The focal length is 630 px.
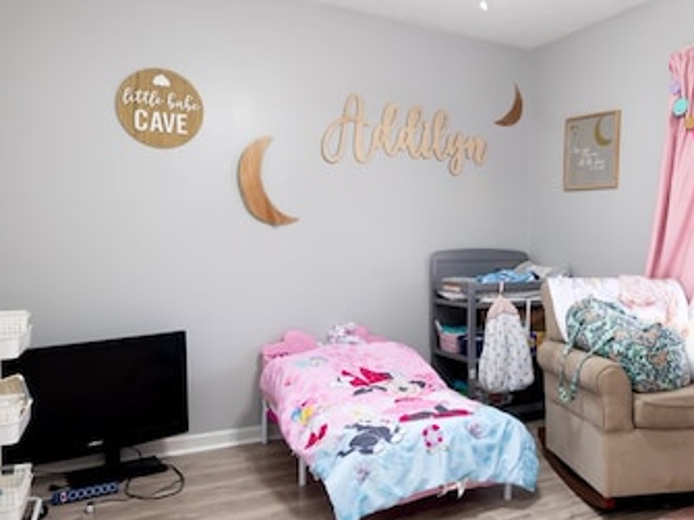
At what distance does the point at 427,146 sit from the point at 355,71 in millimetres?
667

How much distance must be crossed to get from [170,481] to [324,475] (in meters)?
1.08

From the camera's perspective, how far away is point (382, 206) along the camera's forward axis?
13.3 ft

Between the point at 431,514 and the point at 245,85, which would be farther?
the point at 245,85

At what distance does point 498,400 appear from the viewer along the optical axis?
12.7 feet

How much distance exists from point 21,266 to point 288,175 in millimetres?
1379

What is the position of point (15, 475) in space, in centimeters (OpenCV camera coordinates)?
(-122, 81, 272)

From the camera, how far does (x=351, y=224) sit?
3984 mm

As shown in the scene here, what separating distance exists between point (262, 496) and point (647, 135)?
283 cm

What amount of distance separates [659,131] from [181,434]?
308 centimetres

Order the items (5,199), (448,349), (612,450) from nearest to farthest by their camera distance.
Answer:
(612,450)
(5,199)
(448,349)

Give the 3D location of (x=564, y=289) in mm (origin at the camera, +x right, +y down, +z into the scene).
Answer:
(1152, 154, 3170)

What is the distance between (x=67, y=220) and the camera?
3449mm

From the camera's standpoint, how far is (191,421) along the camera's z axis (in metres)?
3.71

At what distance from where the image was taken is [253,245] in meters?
3.78

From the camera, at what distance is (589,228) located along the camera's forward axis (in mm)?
3901

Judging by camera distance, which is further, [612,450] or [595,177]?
[595,177]

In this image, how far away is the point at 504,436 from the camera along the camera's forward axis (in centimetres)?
269

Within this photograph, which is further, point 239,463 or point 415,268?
point 415,268

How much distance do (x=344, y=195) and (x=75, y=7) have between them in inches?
65.7

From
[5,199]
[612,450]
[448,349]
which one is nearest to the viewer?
[612,450]

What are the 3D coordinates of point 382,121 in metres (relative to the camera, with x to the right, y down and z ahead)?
(0.24, -0.89, 4.01)

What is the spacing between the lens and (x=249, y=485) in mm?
3179
